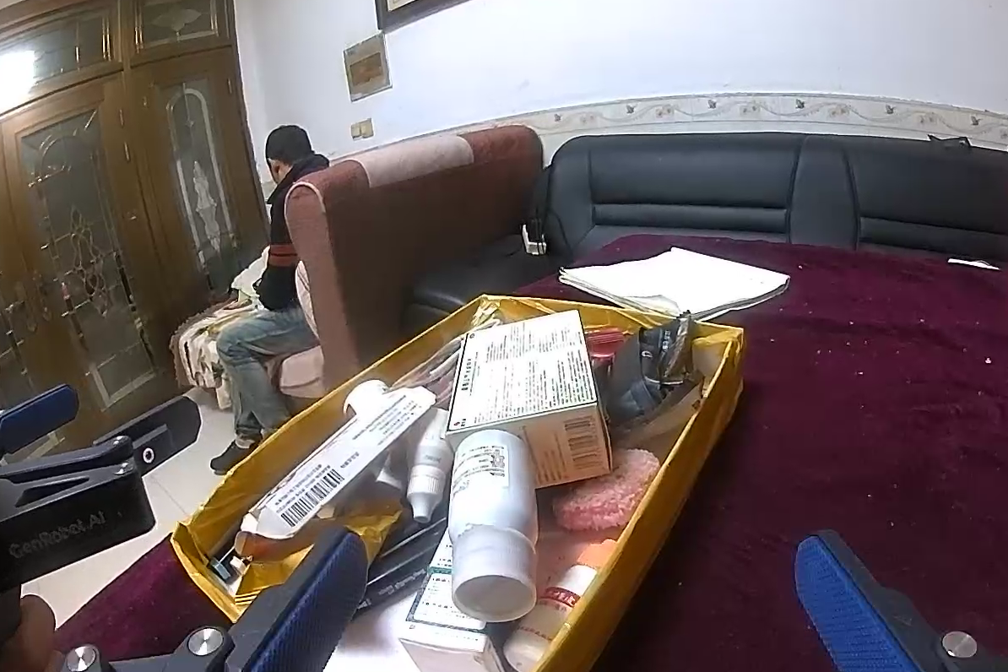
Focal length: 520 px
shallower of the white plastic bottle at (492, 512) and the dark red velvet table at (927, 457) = white plastic bottle
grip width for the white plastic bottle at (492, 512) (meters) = 0.032
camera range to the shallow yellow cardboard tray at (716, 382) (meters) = 0.292
